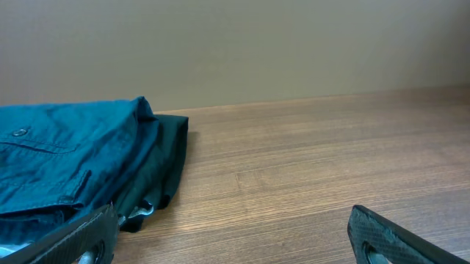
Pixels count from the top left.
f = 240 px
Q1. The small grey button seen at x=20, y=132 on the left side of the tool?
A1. Yep.

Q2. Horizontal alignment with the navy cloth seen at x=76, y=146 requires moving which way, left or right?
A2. Left for the navy cloth seen at x=76, y=146.

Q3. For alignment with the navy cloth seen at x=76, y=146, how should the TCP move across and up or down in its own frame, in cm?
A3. Move 19.5 centimeters left and 7.0 centimeters down.

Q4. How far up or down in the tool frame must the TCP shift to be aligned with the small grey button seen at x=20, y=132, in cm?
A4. The gripper should go 5.5 centimeters down.

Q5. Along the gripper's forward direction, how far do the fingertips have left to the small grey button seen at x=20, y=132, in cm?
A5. Approx. 19.0 centimeters.

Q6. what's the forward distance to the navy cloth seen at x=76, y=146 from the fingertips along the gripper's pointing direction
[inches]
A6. The navy cloth seen at x=76, y=146: 7.1 inches.

